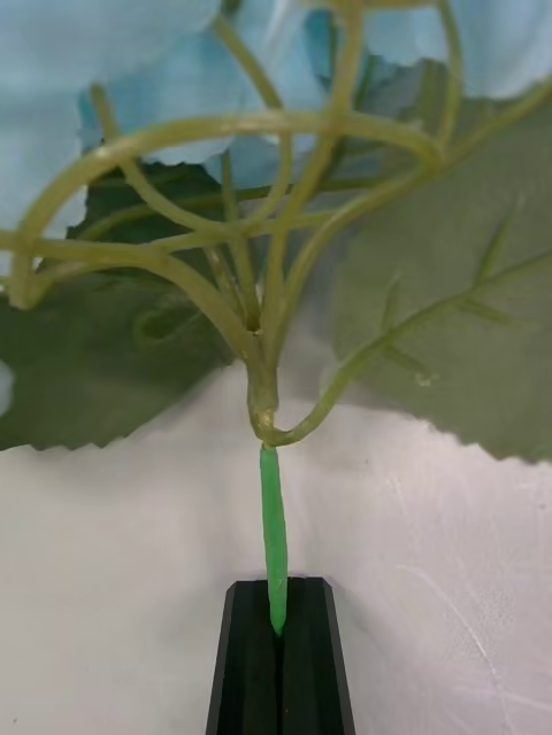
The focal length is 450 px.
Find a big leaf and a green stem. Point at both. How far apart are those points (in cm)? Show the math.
Big leaf: pixel (453, 300), depth ≈ 8.9 cm
Green stem: pixel (273, 507), depth ≈ 9.6 cm
Gap in the image plane ≈ 5.6 cm
Depth gap = 9.6 - 8.9 = 0.7 cm
Total distance = √(gap in the image plane² + depth gap²) = √(5.6² + 0.7²) = 5.6 cm
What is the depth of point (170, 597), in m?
0.105
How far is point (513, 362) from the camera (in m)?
0.089
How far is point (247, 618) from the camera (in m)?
0.089
